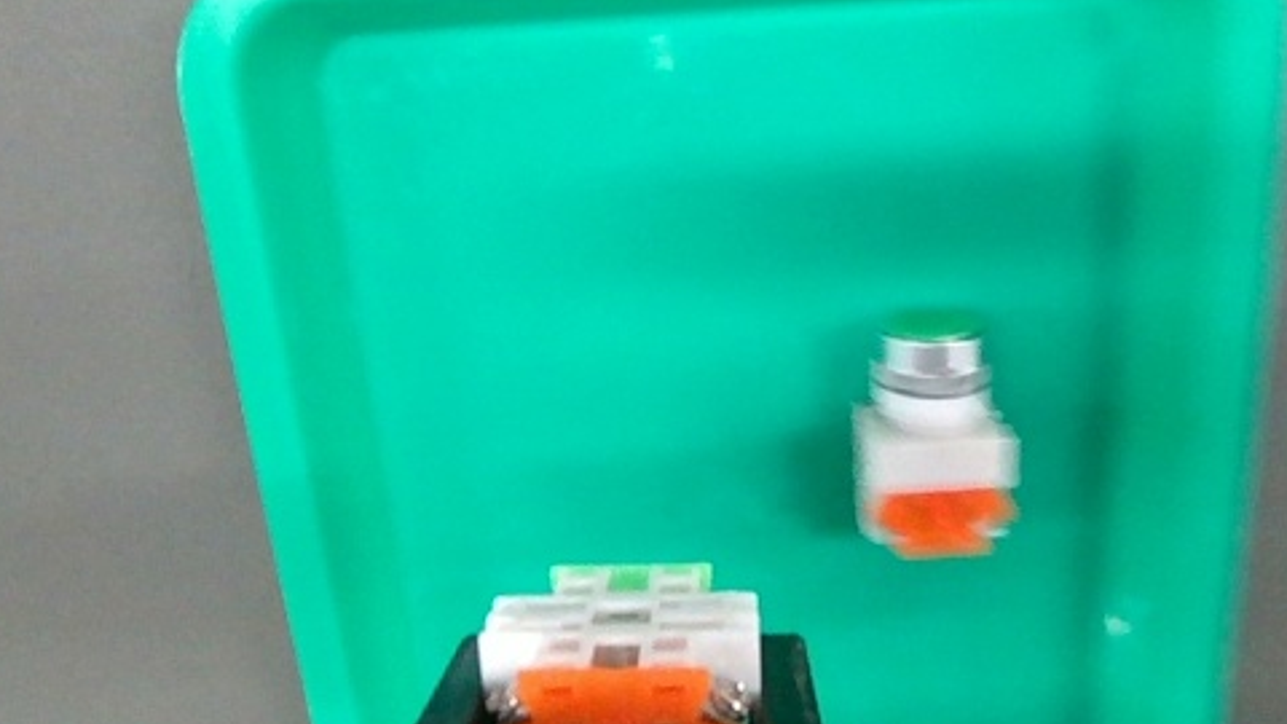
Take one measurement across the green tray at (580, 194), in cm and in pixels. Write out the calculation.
True size: about 26.6 cm
Opposite edges: (218, 274), (1261, 379)
Apparent size = sqrt((1261 - 218)^2 + (379 - 274)^2) = 1048 px
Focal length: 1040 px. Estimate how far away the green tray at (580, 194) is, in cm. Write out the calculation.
Depth = focal length * true size / apparent size = 1040 * 26.6 / 1048 = 26.4 cm
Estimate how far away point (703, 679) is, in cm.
13.0
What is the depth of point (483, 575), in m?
0.315
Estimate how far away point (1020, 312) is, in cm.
28.8
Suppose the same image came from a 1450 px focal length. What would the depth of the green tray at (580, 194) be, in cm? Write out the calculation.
Depth = focal length * true size / apparent size = 1450 * 26.6 / 1048 = 36.8 cm
